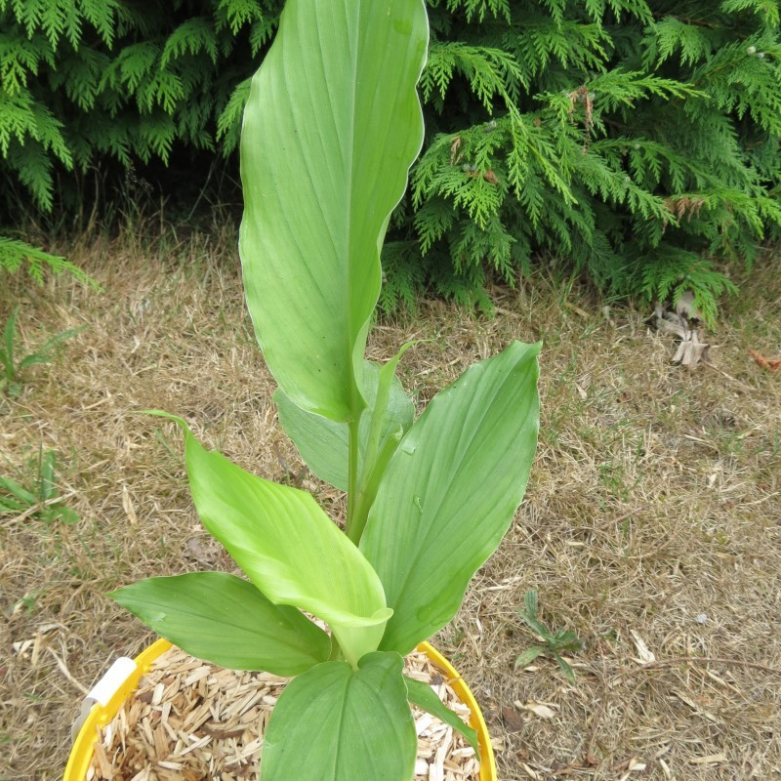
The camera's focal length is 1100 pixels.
From this vantage point, how far off is the green leaf @ (454, 491)?
1. 68 cm 2. 38 cm
1.
Is the small green plant sprout @ (547, 638) farther from the camera than the surface at (223, 613)?
1. No 2. Yes
2.
Can you tell how far the surface at (232, 490) is from the camera?
1. 59 cm 2. 85 cm 3. 124 cm 4. 180 cm
1.
